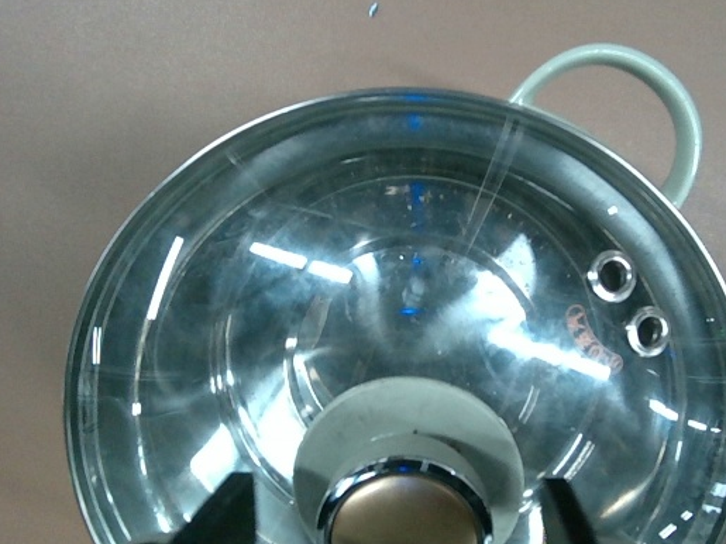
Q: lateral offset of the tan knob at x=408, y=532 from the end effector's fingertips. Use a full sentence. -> To be in line with the tan knob at x=408, y=532, the fingertips should slide 0.004 m right.
